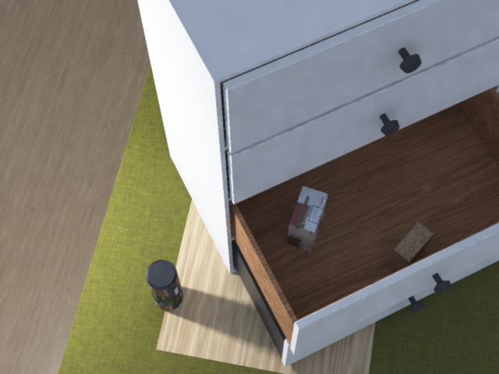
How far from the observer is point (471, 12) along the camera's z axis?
3.283 ft

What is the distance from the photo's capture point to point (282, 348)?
1347 mm

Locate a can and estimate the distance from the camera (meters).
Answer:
[164,284], 1.336 meters

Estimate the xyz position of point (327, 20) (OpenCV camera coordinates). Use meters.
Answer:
(0.089, -0.190, 0.917)

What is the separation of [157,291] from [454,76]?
23.41 inches

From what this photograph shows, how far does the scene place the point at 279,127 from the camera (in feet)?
3.37

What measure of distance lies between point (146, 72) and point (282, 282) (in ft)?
4.89

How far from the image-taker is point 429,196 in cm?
135.7

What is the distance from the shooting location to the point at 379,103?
43.62 inches

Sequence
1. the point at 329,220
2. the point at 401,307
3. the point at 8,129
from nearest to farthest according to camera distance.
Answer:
the point at 329,220, the point at 401,307, the point at 8,129

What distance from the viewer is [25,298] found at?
2317mm

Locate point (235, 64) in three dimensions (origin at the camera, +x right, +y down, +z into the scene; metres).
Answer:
(-0.015, -0.137, 0.892)

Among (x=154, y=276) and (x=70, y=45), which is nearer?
(x=154, y=276)

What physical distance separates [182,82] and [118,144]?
1.47 m

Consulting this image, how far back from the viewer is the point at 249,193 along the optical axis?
1.17 meters

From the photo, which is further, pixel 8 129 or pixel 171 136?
pixel 8 129

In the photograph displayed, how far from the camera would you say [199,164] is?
125.5 cm

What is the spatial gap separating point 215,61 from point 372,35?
7.42 inches
